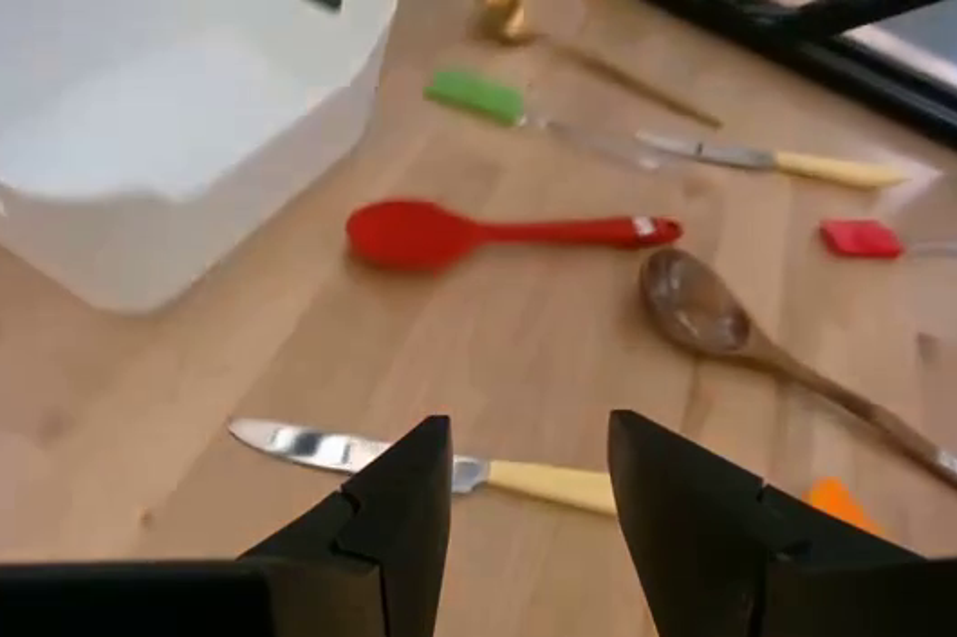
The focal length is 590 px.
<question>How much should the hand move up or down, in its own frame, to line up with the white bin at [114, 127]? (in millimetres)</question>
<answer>You'd move 52 mm up.</answer>
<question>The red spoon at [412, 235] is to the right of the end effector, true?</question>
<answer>No</answer>
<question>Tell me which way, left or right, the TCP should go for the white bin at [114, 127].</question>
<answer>From what I can see, left.</answer>
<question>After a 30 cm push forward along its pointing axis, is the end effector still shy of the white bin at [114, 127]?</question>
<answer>No</answer>
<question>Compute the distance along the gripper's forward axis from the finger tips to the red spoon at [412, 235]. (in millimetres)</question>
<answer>It's 194 mm.</answer>
